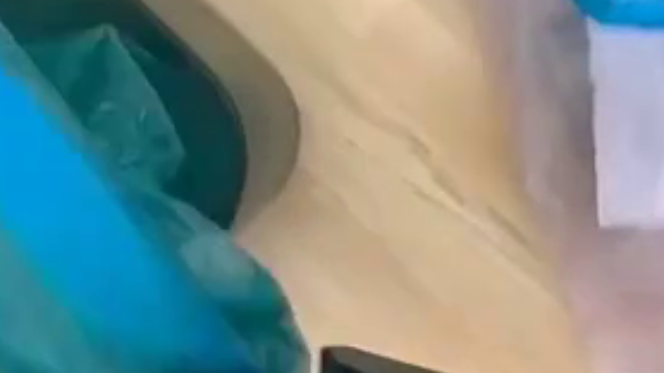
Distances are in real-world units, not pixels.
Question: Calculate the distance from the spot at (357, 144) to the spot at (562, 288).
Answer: roughly 111 millimetres

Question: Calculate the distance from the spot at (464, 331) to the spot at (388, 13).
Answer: roughly 150 millimetres

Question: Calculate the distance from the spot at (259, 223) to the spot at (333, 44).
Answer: roughly 92 millimetres

